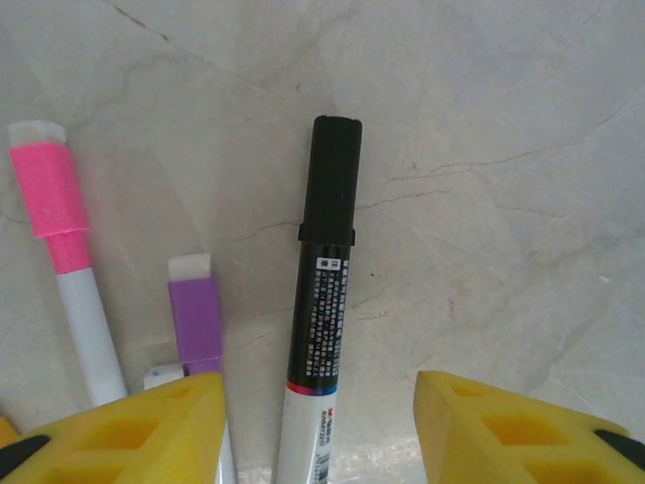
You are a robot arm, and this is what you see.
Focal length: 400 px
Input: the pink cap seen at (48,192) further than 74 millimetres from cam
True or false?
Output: true
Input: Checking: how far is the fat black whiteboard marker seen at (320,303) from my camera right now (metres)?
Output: About 0.115 metres.
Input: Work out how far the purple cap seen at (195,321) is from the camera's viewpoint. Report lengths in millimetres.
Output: About 114 millimetres from the camera.
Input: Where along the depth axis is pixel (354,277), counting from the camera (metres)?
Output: Around 0.132 metres.
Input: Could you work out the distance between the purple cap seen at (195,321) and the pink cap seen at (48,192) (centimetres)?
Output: About 5.2 centimetres.
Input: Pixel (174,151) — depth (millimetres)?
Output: Looks like 120 millimetres.
